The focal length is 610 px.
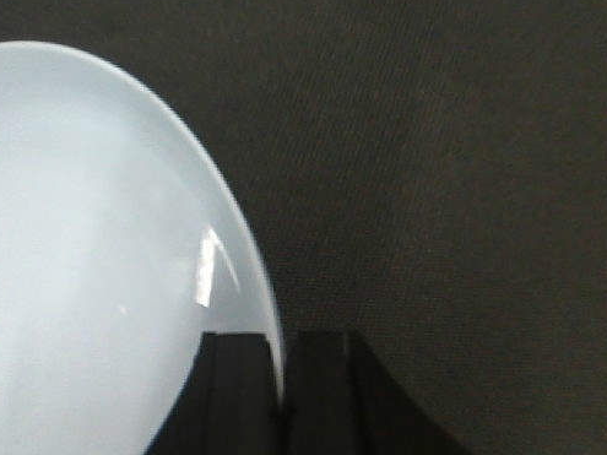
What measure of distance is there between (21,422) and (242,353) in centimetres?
9.1

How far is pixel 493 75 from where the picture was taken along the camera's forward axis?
27.4cm

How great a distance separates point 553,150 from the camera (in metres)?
0.266

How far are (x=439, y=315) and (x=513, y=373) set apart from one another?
1.32 inches

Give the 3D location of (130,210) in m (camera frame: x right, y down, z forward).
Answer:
(-0.046, -0.005, 0.158)

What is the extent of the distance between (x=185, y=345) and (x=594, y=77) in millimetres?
228

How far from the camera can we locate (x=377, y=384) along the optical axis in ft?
0.313

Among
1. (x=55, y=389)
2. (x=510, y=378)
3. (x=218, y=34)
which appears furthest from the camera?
(x=218, y=34)

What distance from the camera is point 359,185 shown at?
252 mm

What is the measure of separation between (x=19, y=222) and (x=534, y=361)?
188mm

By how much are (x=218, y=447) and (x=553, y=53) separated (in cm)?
26.0

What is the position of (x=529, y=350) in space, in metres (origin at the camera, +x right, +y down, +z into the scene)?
(0.086, 0.047, 0.239)

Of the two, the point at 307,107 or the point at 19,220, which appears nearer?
the point at 19,220

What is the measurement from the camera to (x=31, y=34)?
25.9 cm

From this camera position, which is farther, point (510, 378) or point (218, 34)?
point (218, 34)

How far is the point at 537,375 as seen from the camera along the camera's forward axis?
236 millimetres

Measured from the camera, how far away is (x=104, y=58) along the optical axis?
0.846 feet

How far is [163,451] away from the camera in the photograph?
7.9cm

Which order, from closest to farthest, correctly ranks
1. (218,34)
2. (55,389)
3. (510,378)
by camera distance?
(55,389) → (510,378) → (218,34)

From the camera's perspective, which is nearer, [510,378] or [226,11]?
[510,378]

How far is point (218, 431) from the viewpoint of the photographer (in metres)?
0.084

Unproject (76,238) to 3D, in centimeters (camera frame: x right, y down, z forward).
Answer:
(-6.2, 0.3, 16.4)

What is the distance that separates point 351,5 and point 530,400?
0.604 ft
